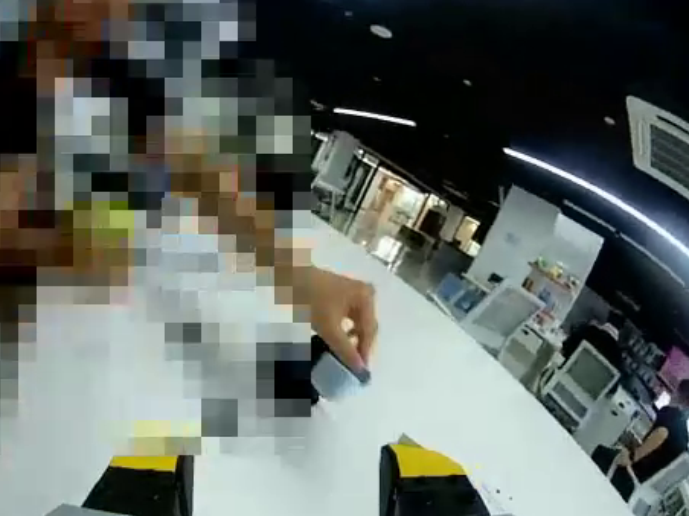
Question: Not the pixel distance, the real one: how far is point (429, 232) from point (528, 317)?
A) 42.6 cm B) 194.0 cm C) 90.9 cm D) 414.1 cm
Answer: D) 414.1 cm

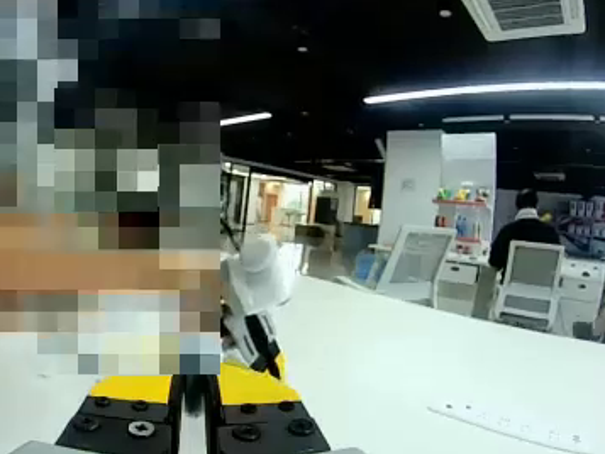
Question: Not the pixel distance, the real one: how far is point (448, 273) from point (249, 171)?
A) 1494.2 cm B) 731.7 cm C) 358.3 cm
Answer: C) 358.3 cm

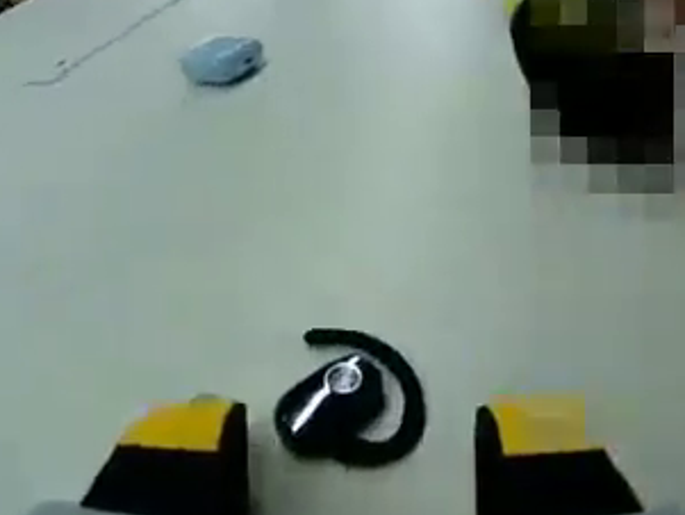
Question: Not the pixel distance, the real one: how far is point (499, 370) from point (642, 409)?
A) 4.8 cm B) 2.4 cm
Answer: A) 4.8 cm

